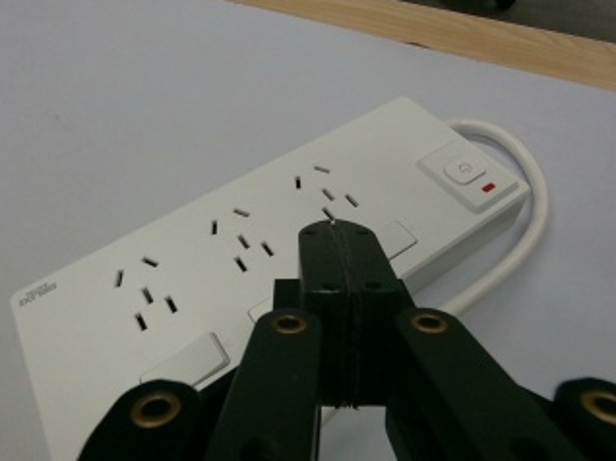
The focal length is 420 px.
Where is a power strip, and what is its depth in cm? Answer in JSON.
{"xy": [142, 314], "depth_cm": 16.3}
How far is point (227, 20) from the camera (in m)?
0.343
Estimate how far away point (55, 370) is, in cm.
15.1
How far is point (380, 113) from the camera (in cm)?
22.4
